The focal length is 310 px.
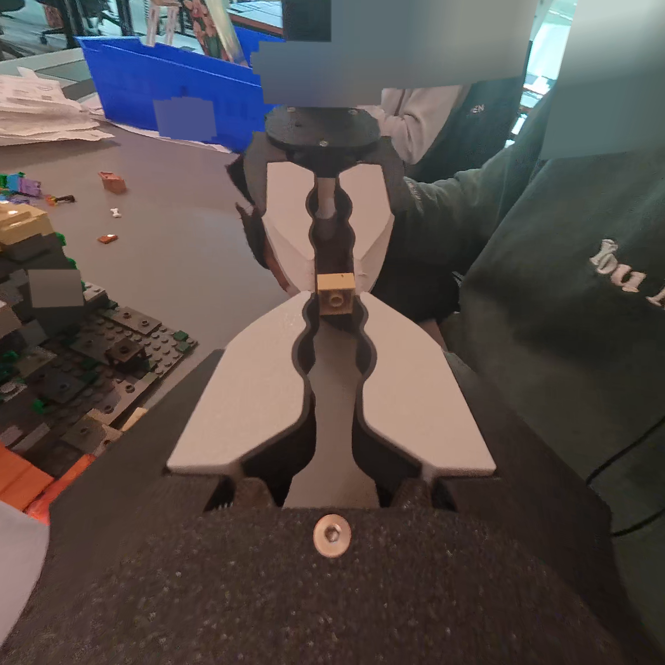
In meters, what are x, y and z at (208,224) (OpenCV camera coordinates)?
(-0.146, -0.129, 0.366)

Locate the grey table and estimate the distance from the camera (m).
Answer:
(174, 238), 0.333 m

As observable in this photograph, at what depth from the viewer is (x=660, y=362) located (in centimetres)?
15.1

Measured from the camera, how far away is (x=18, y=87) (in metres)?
0.422

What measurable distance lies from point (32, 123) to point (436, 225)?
0.552 meters

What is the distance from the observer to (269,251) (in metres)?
0.192

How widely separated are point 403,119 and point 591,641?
93.2 cm

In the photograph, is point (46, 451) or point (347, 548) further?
point (46, 451)

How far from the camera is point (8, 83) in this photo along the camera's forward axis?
0.426 metres

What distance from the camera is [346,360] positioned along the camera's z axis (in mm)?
269

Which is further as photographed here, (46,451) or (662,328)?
(46,451)

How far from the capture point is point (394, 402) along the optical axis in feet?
0.255

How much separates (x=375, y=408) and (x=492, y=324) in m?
0.220

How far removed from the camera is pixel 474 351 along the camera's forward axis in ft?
0.879

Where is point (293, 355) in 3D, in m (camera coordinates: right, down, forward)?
(-0.011, 0.006, 0.092)

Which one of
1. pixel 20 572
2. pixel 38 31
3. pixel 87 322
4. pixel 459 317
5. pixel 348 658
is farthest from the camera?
pixel 38 31

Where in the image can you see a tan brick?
(335, 282)

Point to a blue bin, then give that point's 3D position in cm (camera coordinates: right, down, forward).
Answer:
[146, 80], at (-28.9, -39.4, 47.6)

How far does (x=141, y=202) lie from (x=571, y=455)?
18.30 inches

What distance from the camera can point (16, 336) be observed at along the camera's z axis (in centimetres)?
19.6
